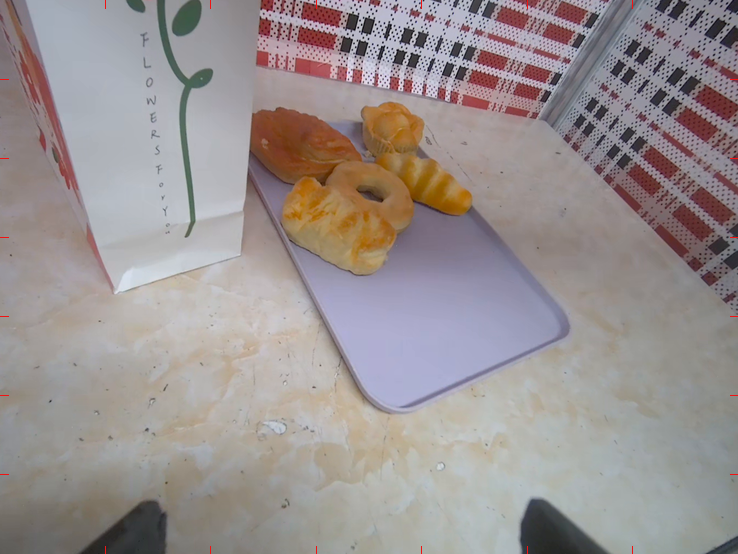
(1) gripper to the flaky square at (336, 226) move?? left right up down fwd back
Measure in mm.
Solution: left by 0 / up by 4 / forward by 273
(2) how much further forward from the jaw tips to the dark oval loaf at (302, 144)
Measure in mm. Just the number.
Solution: 378
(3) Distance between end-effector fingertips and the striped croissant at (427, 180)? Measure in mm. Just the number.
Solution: 424
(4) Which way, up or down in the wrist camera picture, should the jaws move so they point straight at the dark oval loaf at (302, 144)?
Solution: up
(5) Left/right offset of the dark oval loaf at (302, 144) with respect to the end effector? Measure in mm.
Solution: left by 37
